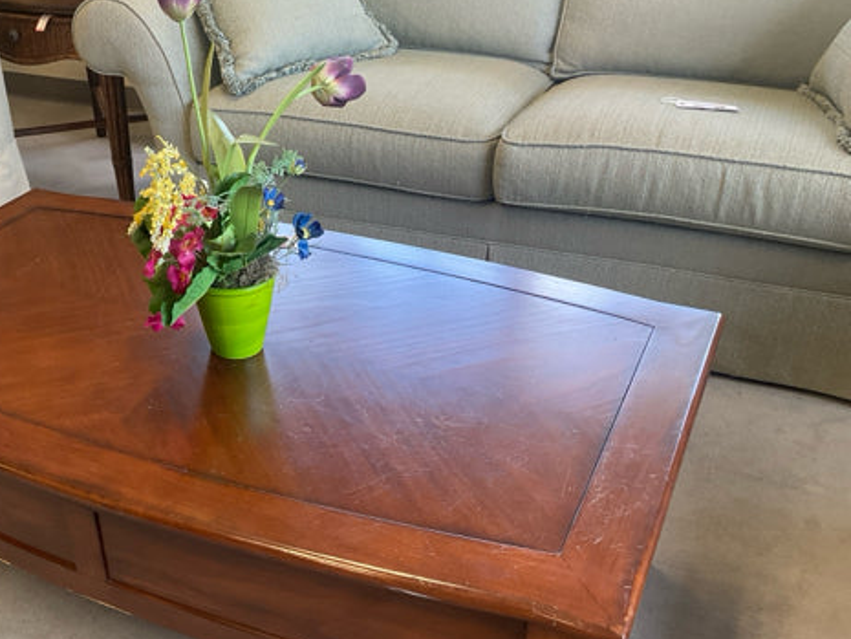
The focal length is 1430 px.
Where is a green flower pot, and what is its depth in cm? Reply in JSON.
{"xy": [236, 319], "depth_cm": 169.2}
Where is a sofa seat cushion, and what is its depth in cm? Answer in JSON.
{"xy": [401, 123], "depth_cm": 243.1}
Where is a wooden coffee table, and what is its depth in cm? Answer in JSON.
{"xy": [275, 464], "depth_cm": 155.8}
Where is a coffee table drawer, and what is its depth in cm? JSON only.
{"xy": [319, 610], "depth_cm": 153.2}
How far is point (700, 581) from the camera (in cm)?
190.6
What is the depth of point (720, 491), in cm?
206.1
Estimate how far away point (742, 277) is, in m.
2.228
